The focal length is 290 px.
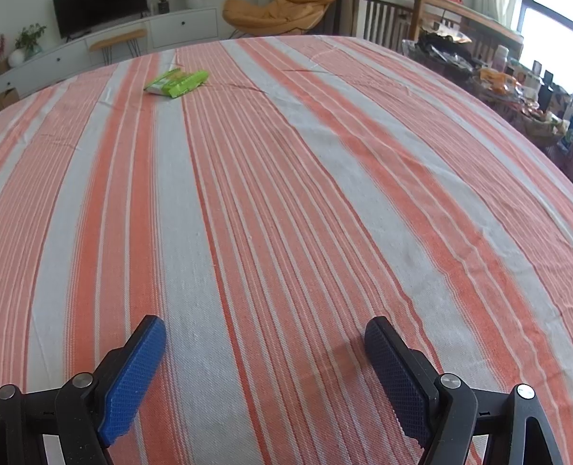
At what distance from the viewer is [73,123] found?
0.244m

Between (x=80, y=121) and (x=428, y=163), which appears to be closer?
(x=428, y=163)

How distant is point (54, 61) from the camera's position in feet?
5.420

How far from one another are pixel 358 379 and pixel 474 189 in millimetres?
168

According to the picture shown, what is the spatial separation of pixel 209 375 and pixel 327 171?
141 millimetres

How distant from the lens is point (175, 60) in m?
0.371

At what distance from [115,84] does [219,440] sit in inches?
16.42

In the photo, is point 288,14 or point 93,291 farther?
point 288,14

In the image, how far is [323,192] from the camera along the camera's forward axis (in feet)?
0.572

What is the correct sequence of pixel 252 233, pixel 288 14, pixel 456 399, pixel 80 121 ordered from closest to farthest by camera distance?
pixel 456 399, pixel 252 233, pixel 80 121, pixel 288 14

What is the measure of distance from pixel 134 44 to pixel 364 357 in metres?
2.794

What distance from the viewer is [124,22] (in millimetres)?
1831

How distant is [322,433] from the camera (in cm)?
8.9

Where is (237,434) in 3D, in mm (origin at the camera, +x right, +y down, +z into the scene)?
(-16, 74, 87)

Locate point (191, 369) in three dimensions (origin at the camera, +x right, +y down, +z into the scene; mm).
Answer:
(-37, 54, 103)

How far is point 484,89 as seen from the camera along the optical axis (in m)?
0.437

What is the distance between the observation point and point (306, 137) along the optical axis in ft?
0.705

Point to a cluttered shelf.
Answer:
(551, 98)
